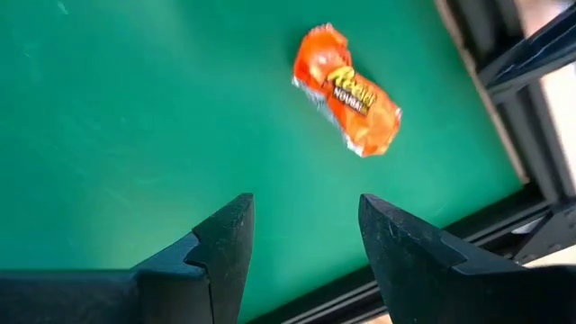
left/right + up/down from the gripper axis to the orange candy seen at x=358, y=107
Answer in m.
0.027 m to the right, then 0.029 m up.
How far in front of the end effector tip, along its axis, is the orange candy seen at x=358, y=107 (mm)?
Around 54 mm.
